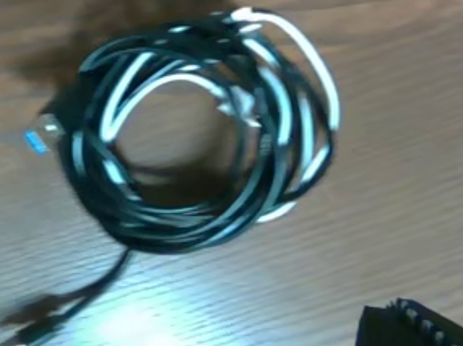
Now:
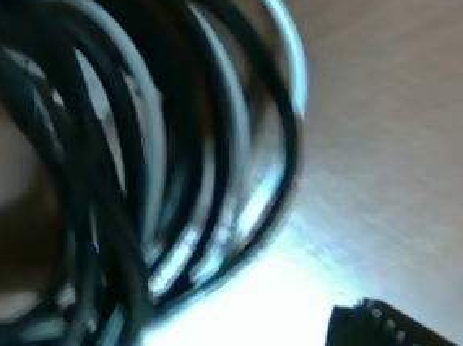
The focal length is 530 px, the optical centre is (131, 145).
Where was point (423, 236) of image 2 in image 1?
[386, 212]
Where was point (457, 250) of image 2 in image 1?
[403, 223]
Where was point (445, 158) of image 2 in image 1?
[399, 171]
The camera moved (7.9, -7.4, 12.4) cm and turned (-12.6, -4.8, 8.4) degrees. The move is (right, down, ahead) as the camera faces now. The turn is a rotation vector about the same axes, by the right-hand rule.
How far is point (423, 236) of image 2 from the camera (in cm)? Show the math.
Same point in image 1: (386, 212)
Lens distortion: small
Without the rotation = (386, 212) rotated by (12.6, 4.8, -8.4) degrees = (443, 52)
Parallax in y = 52 - 236 = -184 px
Pixels from centre = 52 - 145 = -93 px
Depth = (focal length · move down - pixels from centre · move ahead) / parallax = (530 · (-7.4) - (-93) · 12.4) / (-184) = (-3922 - (-1153.2)) / (-184) = -2768.8 / (-184) = 15.0 cm
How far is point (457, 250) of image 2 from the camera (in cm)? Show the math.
Same point in image 1: (403, 223)
Lens distortion: small
Without the rotation = (403, 223) rotated by (12.6, 4.8, -8.4) degrees = (462, 61)
Parallax in y = 61 - 250 = -189 px
Pixels from centre = 61 - 145 = -84 px
Depth = (focal length · move down - pixels from centre · move ahead) / parallax = (530 · (-7.4) - (-84) · 12.4) / (-189) = (-3922 - (-1041.6)) / (-189) = -2880.4 / (-189) = 15.2 cm
